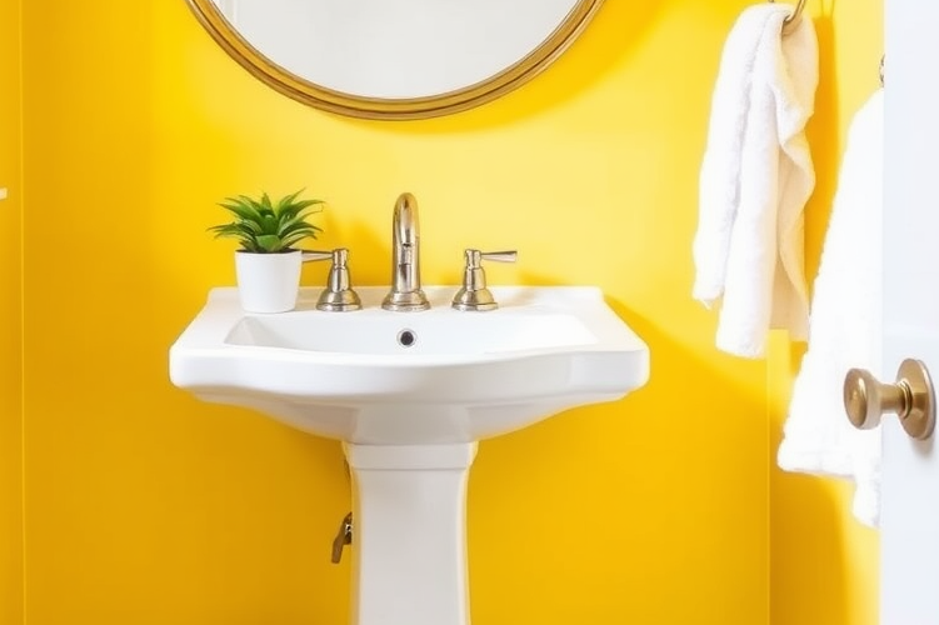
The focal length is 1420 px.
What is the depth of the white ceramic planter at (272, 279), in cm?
217.4
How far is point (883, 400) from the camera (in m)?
1.030
